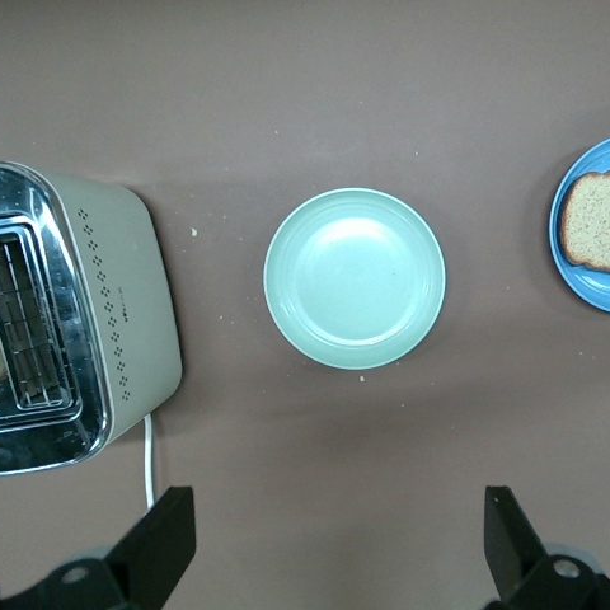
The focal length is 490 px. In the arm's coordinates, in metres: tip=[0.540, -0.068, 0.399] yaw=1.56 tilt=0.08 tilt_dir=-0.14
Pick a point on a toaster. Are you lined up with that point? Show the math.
Toaster: at (65, 273)
Spot straight below the gripper: (367, 305)
Offset right in the picture ≈ -0.230 m
Offset up in the picture ≈ 0.057 m
Picture right, in the arm's axes = (cos(yaw), sin(yaw)) = (cos(1.56), sin(1.56)) = (0.011, 1.000)
Picture up, in the arm's axes = (-sin(yaw), cos(yaw)) = (-1.000, 0.011)
Move = offset right × picture right + offset up × picture up = -0.230 × (0.011, 1.000) + 0.057 × (-1.000, 0.011) = (-0.060, -0.229) m
Goal = tip + move = (0.540, -0.068) + (-0.060, -0.229) = (0.480, -0.297) m
Distance to move = √((-0.060)² + (-0.229)²) = 0.237 m
Lined up (within 0.02 m)? 0.237 ≥ 0.02, so no
